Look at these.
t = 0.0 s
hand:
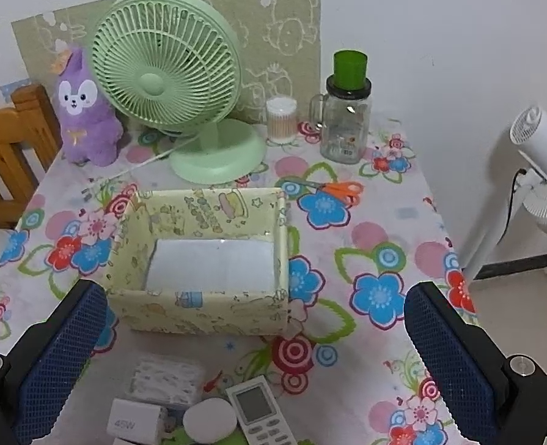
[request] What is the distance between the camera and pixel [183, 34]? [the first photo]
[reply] ~38.5 centimetres.
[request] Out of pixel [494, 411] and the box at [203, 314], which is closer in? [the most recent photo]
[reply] Pixel [494, 411].
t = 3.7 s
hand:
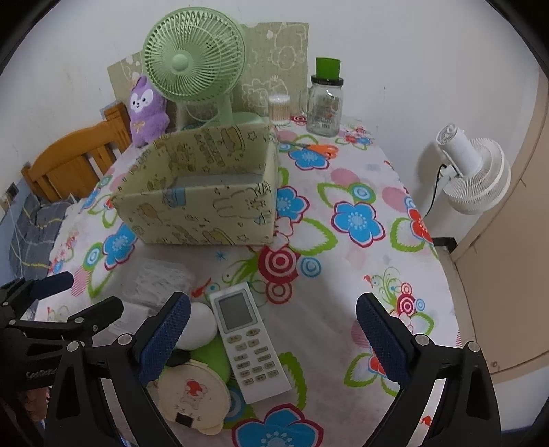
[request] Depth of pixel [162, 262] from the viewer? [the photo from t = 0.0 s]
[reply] ~50.1 centimetres.
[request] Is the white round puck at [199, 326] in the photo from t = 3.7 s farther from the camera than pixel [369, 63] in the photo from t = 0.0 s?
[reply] No.
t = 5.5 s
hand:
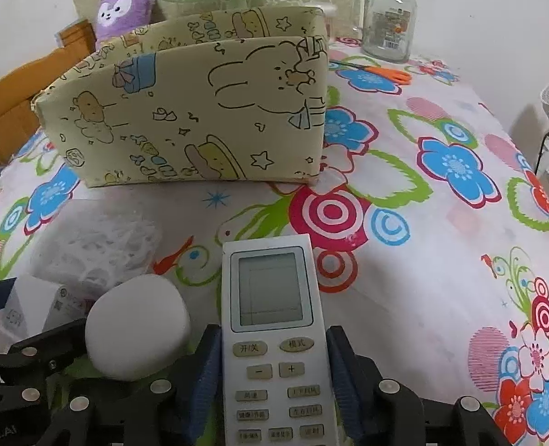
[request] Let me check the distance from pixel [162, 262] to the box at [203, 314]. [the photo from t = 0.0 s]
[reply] ~14.4 centimetres.
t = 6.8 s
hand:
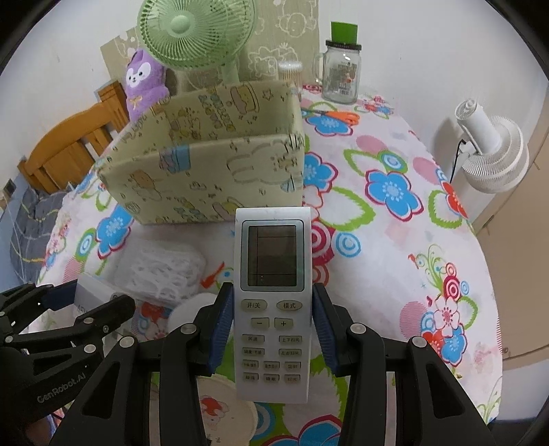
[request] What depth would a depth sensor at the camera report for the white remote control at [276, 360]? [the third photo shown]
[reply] ~10.2 centimetres.
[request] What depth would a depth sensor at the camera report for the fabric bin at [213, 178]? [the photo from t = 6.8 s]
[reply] ~16.1 centimetres.
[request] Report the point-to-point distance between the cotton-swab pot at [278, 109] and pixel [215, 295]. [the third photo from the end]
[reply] ~45.3 centimetres.
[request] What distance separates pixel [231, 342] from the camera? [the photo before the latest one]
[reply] ~10.7 centimetres.
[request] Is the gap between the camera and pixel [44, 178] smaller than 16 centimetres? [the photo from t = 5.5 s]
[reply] No.
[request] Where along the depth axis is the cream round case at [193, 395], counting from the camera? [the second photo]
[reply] ~14.7 centimetres.
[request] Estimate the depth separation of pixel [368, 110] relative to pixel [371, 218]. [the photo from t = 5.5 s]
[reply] ~8.4 centimetres.
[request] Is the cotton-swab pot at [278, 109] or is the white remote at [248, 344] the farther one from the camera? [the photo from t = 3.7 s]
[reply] The cotton-swab pot.
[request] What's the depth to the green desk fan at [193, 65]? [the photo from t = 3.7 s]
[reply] ~25.5 centimetres.
